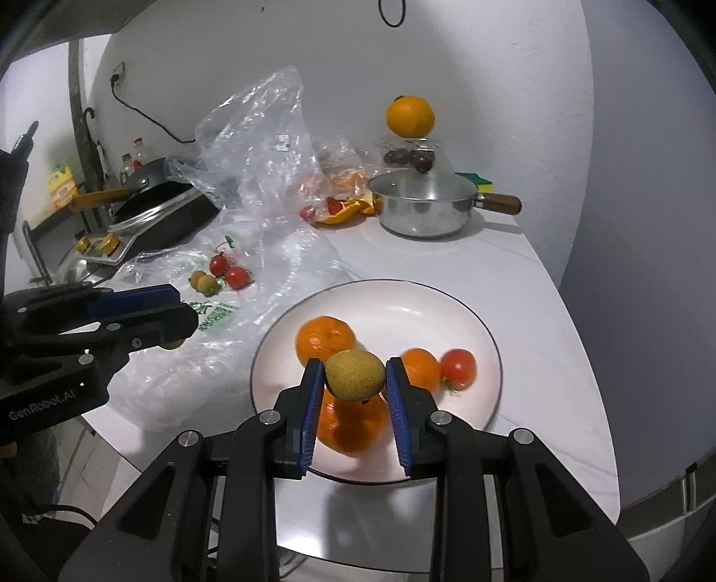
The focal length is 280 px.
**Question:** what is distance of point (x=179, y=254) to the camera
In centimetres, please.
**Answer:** 35.6 centimetres.

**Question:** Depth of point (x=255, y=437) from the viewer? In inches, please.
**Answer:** 2.6 inches.

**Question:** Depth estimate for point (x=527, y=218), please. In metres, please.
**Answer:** 0.599 metres.

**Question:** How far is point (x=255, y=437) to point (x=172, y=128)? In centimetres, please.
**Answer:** 98.0 centimetres.

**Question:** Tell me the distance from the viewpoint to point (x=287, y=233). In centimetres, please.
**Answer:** 28.3 centimetres.

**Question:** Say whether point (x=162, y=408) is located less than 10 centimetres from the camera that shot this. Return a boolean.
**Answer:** False

